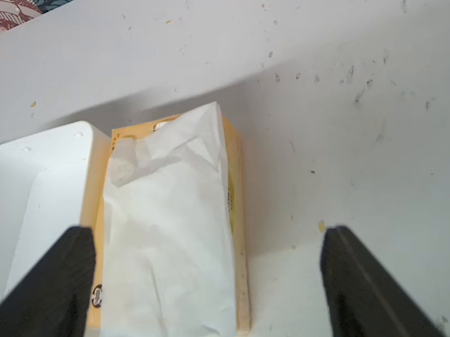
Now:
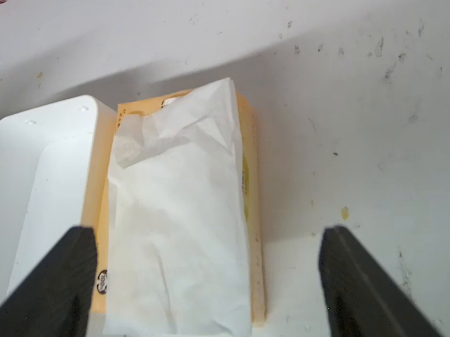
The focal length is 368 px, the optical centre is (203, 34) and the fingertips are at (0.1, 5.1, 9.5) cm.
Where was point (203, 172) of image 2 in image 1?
[192, 187]
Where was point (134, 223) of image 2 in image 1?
[127, 239]
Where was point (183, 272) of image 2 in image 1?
[174, 281]
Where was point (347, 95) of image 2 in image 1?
[322, 118]
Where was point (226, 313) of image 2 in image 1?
[214, 316]
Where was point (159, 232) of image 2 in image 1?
[151, 245]
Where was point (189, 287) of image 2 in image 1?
[179, 295]
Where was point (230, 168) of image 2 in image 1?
[217, 183]
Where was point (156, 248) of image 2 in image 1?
[149, 260]
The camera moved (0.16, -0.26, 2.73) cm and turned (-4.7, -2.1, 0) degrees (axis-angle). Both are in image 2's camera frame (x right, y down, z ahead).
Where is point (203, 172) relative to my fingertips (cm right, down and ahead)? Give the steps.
In image 1: (192, 187)
Lens distortion: small, but non-square pixels can throw off triangulation
Estimated depth ≈ 20.4 cm
Right of the camera ≈ 0.0 cm
Down from the camera ≈ 7.1 cm
From the fingertips = (right, down, depth) − fingertips = (0.0, 7.1, 20.4) − (0.1, 5.1, 9.5) = (-0.1, 2.0, 10.9) cm
Between the fingers? no
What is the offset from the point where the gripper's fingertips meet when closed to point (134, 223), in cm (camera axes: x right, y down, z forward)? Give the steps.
In image 1: (127, 239)
Lens distortion: small, but non-square pixels can throw off triangulation
Estimated depth ≈ 21.5 cm
Right of the camera ≈ -4.1 cm
Down from the camera ≈ 10.3 cm
From the fingertips = (right, down, depth) − fingertips = (-4.1, 10.3, 21.5) − (0.1, 5.1, 9.5) = (-4.2, 5.2, 12.0) cm
Between the fingers? no
